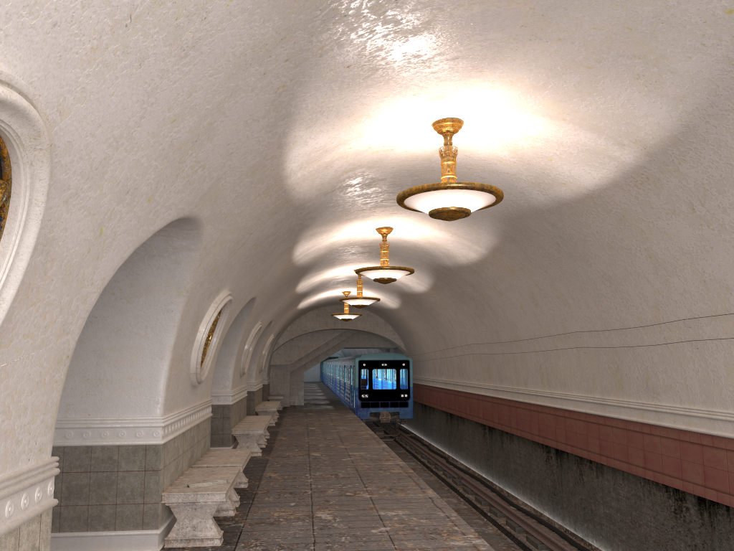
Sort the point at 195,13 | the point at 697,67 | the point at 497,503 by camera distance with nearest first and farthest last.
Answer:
the point at 195,13
the point at 697,67
the point at 497,503

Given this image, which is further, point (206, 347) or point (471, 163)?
point (206, 347)

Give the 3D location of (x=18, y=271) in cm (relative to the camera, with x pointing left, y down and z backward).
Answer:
(136, -2, -248)

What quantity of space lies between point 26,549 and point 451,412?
1588 cm

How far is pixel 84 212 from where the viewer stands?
10.1 feet

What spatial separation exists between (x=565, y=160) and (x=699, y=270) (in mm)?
1687

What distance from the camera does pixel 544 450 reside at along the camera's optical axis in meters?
11.5

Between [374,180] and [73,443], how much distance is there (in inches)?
172

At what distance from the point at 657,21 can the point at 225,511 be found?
6.42 metres

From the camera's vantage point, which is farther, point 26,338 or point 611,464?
point 611,464

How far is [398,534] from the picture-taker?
6.49m

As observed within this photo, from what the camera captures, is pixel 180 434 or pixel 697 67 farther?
pixel 180 434

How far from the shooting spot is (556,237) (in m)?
8.24

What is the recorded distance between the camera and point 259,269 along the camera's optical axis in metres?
9.14

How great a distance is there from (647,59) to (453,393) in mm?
14360

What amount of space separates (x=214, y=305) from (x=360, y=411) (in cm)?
1649

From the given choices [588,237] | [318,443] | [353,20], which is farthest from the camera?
[318,443]

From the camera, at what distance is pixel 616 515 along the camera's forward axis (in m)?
8.83

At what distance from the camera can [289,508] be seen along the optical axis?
7.67m

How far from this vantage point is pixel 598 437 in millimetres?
9162

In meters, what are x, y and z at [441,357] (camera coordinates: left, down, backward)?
(-2.25, 2.46, -19.09)

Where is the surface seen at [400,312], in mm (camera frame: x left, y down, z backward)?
(-1104, 1223, -21061)

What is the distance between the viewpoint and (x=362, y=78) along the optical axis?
15.5ft
